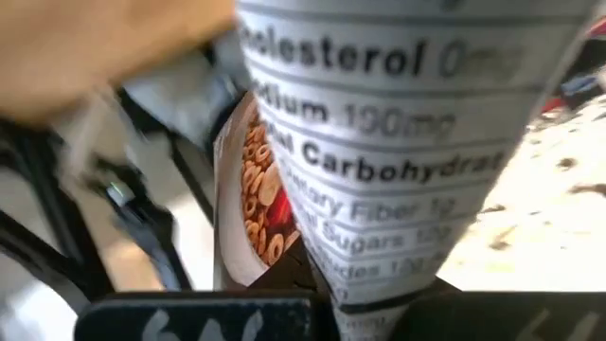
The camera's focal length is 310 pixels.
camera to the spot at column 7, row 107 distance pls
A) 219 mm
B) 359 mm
B
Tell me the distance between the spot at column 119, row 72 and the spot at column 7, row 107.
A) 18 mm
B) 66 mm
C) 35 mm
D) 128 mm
D
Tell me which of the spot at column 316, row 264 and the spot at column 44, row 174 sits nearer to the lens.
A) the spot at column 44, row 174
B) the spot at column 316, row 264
B
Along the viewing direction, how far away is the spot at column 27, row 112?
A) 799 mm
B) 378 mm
B
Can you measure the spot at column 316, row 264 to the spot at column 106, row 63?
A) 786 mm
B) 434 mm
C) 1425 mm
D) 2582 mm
B
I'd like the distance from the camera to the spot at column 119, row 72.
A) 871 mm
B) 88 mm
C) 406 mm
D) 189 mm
C
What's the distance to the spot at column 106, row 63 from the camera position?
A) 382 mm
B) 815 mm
A
